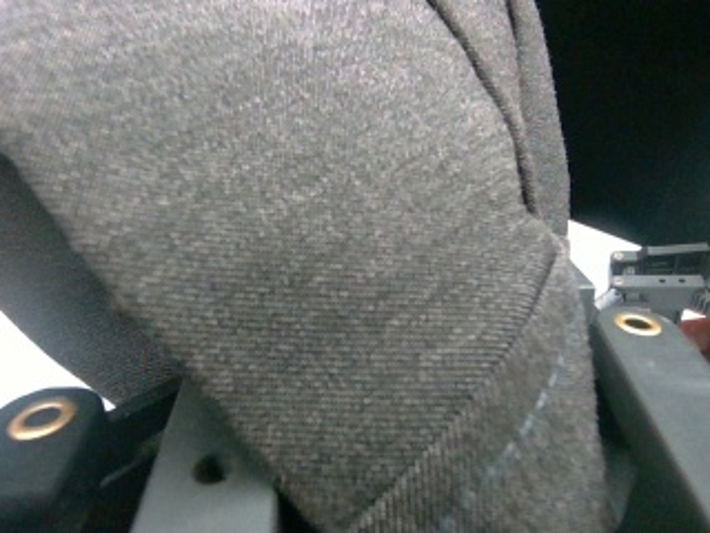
In terms of distance to the camera, between the spot at (686, 274) and the spot at (282, 76) the larger belongs to the spot at (686, 274).
The camera sees the spot at (684, 329) at a depth of 0.314 metres.
The picture puts the spot at (254, 196) at a depth of 0.058 metres.
From the viewpoint of this photo, the spot at (389, 240) is 0.061 metres away.
Seen from the camera, the spot at (214, 227) lies at a depth of 0.057 metres.
The camera sees the spot at (462, 243) at a depth of 0.064 metres.
